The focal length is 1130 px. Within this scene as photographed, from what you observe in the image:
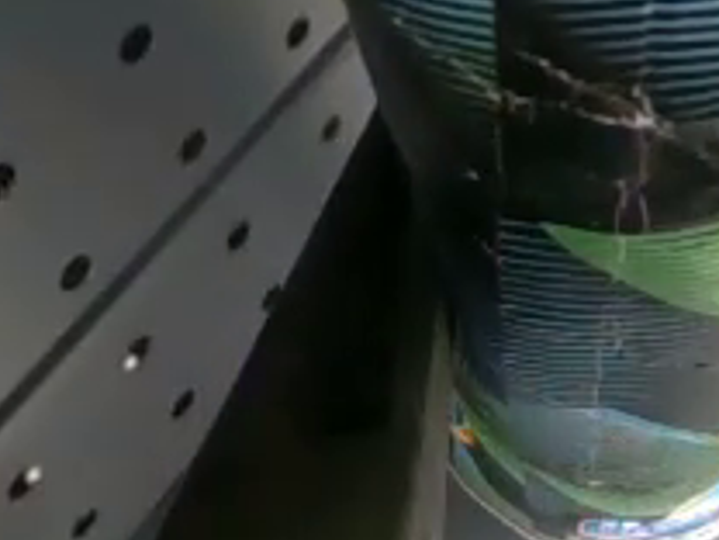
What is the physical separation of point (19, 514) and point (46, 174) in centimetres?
6.0

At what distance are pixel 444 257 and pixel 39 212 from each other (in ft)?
0.289

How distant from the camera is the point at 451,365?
10.0 cm

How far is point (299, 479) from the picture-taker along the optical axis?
0.268ft

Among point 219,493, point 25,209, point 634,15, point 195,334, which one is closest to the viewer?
point 634,15

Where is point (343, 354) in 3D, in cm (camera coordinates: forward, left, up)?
(9.0, 0.1, -0.6)

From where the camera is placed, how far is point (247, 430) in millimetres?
85

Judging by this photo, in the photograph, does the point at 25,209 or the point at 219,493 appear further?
the point at 25,209

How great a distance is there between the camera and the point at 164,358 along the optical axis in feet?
0.660

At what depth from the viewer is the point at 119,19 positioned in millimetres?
152

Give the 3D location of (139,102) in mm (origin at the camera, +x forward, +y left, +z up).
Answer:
(163, 30, 24)

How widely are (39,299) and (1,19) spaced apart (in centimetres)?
4.5

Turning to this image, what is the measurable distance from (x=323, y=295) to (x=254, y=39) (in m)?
0.091

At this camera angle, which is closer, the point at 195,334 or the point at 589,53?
the point at 589,53

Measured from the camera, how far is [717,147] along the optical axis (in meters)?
0.057

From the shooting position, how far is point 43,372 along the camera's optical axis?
178 mm

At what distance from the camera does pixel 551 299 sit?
0.253ft

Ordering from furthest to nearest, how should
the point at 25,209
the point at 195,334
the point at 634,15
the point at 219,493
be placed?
1. the point at 195,334
2. the point at 25,209
3. the point at 219,493
4. the point at 634,15

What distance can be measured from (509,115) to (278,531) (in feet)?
0.110

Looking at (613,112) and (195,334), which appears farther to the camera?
(195,334)

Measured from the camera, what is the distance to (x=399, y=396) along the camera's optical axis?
87 millimetres

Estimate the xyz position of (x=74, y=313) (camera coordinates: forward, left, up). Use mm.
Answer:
(177, 40, -6)
